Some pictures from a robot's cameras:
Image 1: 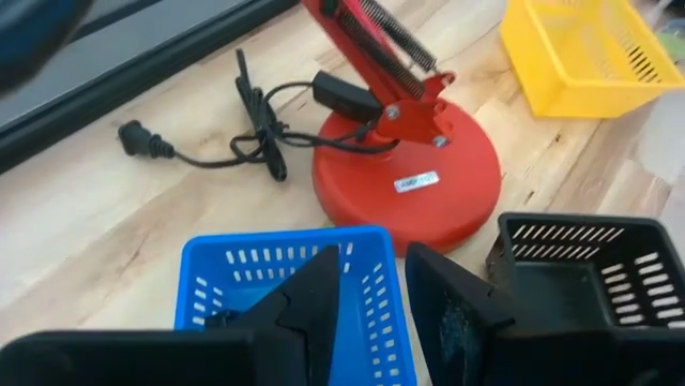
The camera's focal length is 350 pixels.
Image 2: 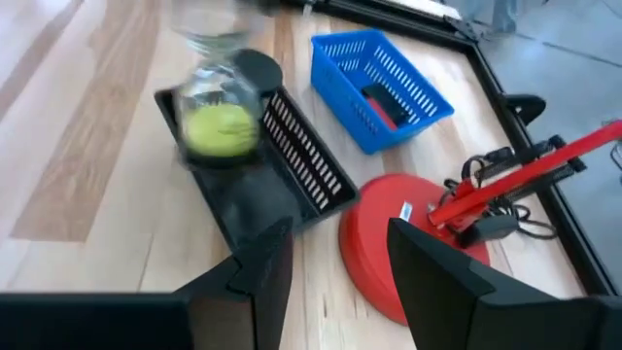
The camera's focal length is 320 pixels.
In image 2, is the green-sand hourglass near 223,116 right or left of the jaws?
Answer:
left
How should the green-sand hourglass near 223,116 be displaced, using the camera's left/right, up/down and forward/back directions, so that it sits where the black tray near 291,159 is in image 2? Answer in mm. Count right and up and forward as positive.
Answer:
44, -27, 81
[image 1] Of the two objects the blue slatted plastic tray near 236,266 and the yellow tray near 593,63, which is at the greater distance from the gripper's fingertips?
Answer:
yellow tray
